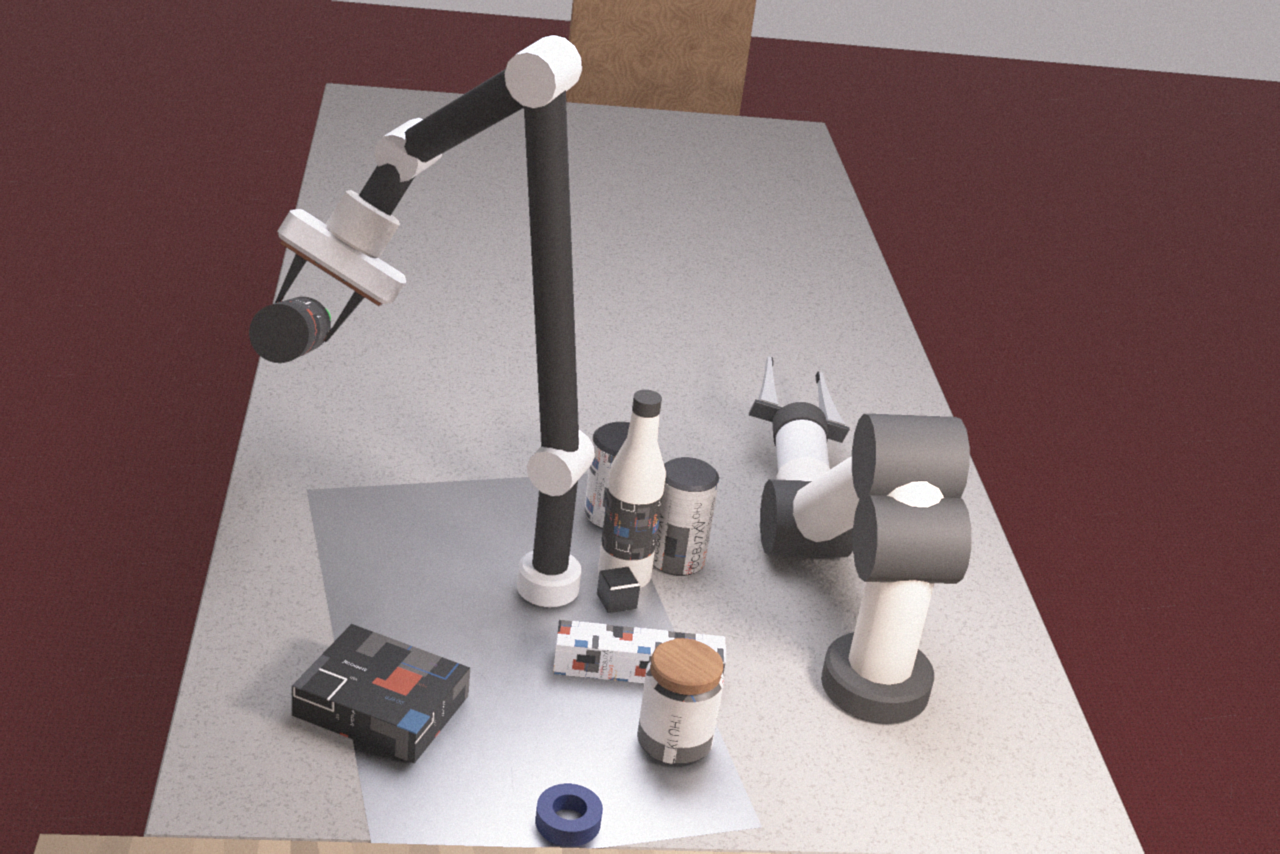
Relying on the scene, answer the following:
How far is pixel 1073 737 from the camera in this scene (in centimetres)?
171.6

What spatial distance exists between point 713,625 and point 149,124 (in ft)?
11.443

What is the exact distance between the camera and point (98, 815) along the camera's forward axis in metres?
2.542

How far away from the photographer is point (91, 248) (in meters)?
4.096

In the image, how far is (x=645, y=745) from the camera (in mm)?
1615

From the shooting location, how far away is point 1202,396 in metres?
4.087

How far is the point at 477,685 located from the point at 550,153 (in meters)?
0.536

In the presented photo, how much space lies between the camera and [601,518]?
6.315ft

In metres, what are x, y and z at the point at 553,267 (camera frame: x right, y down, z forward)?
(-0.084, -0.154, 1.613)

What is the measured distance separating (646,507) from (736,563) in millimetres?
173

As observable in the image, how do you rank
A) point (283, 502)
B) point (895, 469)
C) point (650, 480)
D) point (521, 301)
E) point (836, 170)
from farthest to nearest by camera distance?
point (836, 170) → point (521, 301) → point (283, 502) → point (650, 480) → point (895, 469)

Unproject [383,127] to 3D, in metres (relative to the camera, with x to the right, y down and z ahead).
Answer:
(-0.442, -0.516, 2.879)

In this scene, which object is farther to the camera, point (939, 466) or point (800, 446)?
point (800, 446)

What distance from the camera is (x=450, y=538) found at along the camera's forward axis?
1.888m

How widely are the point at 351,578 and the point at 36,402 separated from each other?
1.943 meters

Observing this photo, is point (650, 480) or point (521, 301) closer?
point (650, 480)

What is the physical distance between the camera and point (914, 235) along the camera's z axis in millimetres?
4712
